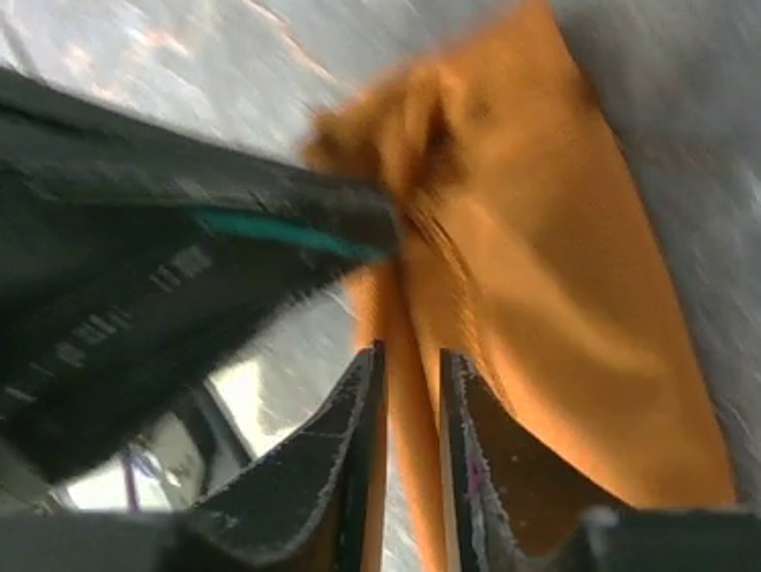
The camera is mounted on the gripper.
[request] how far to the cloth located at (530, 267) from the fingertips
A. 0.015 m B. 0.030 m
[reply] B.
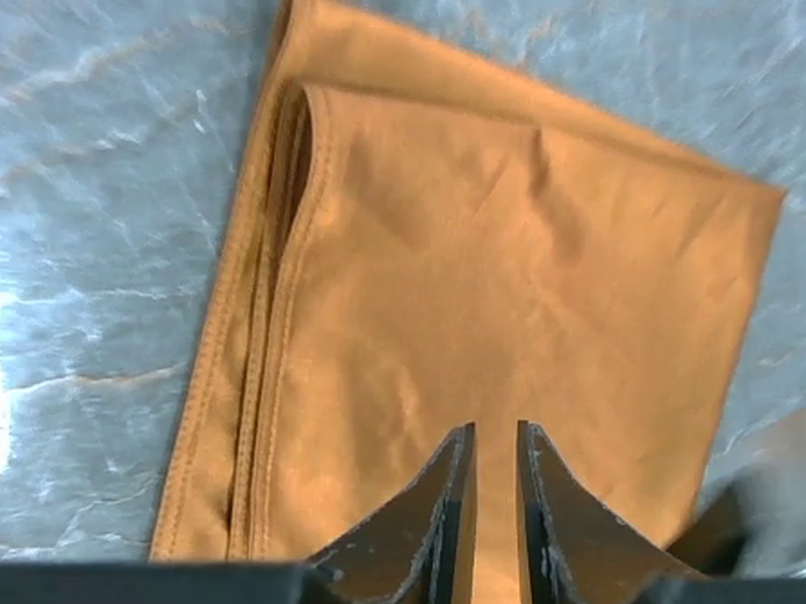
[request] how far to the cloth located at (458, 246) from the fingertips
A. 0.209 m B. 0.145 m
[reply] B.
